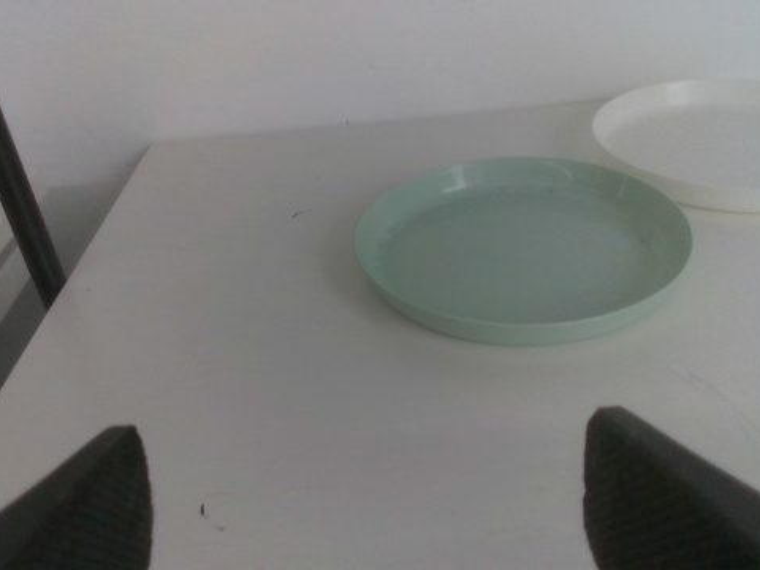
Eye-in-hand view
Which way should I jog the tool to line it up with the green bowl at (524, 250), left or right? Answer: Right
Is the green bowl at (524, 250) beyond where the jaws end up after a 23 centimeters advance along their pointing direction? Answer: Yes
